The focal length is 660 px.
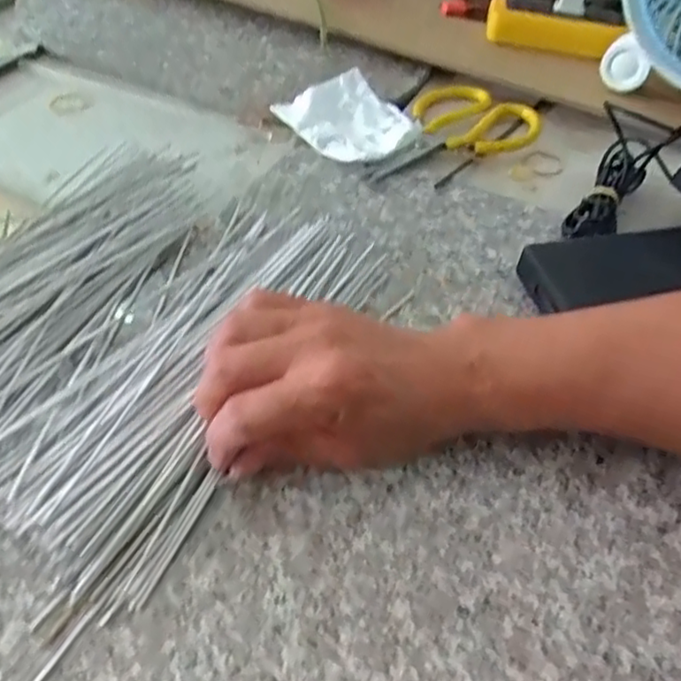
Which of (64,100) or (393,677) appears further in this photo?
(64,100)

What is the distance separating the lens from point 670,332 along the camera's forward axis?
31.8 cm

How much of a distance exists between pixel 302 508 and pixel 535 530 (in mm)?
113

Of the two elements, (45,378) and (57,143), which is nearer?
(45,378)

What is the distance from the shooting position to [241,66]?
0.623 m

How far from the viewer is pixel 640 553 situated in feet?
1.036

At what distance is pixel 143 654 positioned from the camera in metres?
0.274

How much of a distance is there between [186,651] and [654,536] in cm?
22.5

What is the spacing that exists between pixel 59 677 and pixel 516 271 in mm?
336

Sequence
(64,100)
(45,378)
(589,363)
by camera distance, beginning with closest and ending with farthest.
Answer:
(589,363), (45,378), (64,100)

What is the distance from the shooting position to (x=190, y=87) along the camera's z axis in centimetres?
60.4

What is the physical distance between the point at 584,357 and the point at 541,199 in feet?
0.731

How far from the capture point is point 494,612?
293 millimetres

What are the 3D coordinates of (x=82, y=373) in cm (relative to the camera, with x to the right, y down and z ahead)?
(-14.3, 1.8, 36.6)

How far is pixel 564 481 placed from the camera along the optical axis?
0.340m

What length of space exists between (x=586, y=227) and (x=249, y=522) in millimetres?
296

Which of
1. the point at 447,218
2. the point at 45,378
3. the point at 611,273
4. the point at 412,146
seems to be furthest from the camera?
the point at 412,146

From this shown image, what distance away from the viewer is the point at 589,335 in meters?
0.331

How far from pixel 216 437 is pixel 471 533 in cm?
13.0

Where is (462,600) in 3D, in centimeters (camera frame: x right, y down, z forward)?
(5.4, 11.7, 29.6)

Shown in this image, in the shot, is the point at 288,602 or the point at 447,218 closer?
the point at 288,602

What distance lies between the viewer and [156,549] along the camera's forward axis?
30.0 cm

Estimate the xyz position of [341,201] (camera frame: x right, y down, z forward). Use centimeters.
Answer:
(0.1, -10.2, 48.6)
